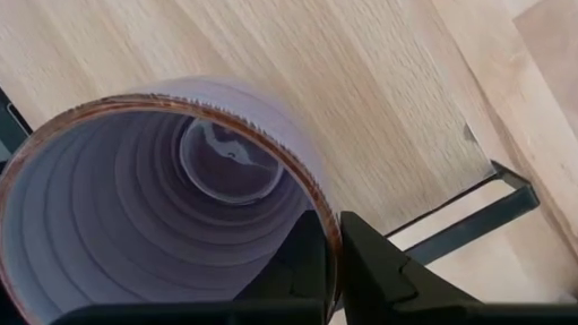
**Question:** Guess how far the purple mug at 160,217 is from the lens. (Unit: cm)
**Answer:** 14.4 centimeters

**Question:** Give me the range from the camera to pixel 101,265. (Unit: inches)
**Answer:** 4.8 inches

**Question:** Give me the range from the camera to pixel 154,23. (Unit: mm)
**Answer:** 189 millimeters

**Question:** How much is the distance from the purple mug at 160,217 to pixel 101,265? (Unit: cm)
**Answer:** 2.8 centimeters

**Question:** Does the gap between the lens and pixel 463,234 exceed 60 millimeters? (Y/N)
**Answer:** Y

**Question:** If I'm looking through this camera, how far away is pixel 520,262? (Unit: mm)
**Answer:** 335 millimeters

